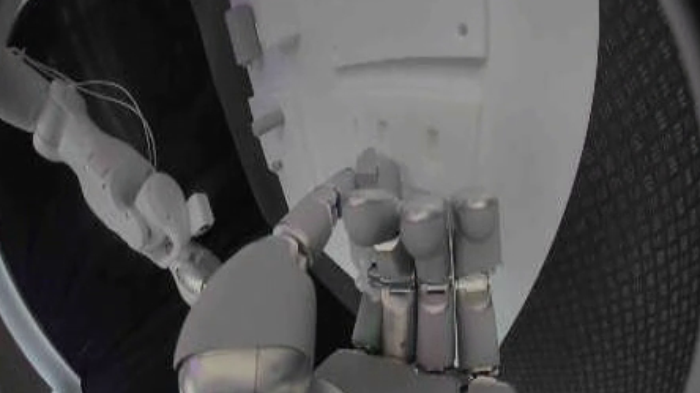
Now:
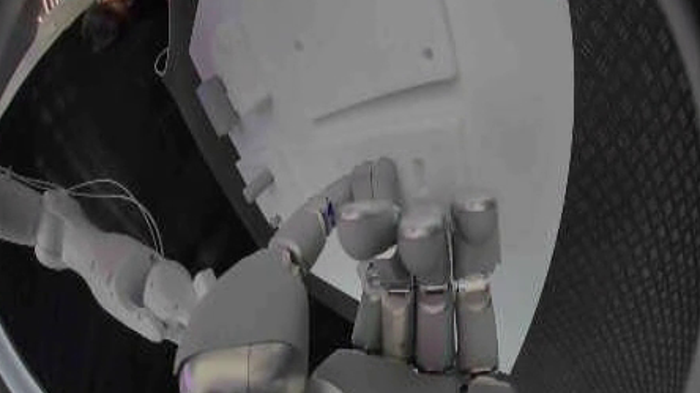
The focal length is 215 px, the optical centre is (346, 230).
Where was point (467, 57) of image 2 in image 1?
[498, 47]
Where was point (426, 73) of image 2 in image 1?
[457, 48]
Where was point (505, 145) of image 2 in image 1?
[518, 143]
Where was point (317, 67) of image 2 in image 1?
[353, 15]
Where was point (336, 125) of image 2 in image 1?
[358, 79]
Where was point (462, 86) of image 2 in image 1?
[489, 73]
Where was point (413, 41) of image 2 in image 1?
[451, 16]
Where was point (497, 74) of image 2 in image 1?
[523, 72]
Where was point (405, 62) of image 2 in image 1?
[440, 33]
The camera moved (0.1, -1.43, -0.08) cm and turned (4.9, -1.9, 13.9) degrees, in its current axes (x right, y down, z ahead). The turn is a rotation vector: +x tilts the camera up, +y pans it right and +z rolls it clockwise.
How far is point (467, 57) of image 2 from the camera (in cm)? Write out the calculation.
Same point in image 1: (498, 47)
Lens distortion: too large to triangulate
Depth ≈ 7.3 cm
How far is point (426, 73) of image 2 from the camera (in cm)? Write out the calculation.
Same point in image 1: (457, 48)
Lens distortion: too large to triangulate
Depth ≈ 8.3 cm
